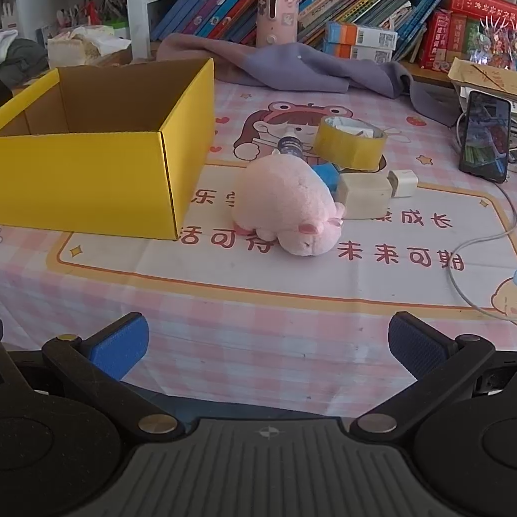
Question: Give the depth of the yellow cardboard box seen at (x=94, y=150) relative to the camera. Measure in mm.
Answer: About 288 millimetres

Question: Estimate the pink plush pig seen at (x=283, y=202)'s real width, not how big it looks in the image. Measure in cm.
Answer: About 7.1 centimetres

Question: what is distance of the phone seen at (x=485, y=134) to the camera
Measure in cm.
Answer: About 48.5 centimetres

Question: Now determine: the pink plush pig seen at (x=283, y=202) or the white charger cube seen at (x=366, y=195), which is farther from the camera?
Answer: The white charger cube

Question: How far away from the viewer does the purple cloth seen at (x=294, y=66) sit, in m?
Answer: About 0.631 metres

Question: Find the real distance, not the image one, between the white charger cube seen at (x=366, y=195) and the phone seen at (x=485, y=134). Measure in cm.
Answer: About 28.0 centimetres

